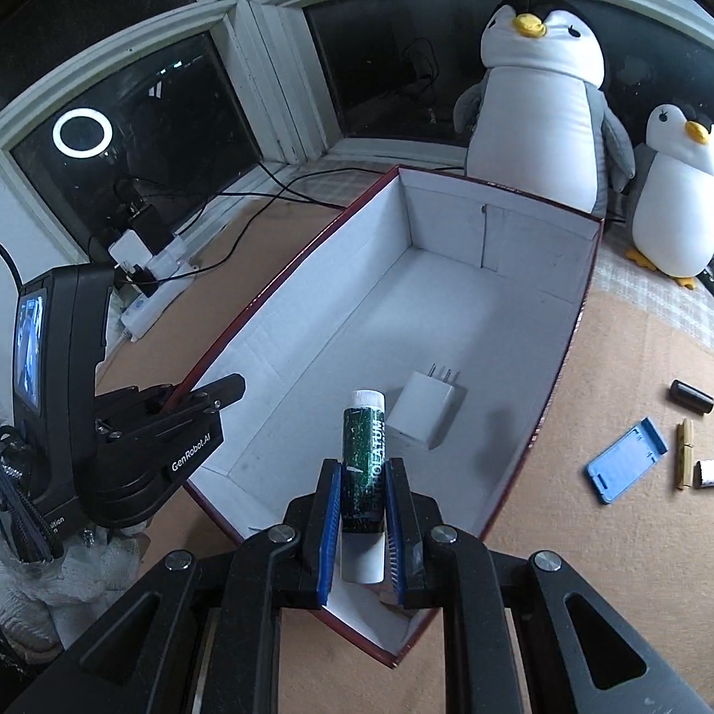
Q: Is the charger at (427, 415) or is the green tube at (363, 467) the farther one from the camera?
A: charger
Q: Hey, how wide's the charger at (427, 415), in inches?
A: 1.4
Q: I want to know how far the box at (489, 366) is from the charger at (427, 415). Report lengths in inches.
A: 3.0
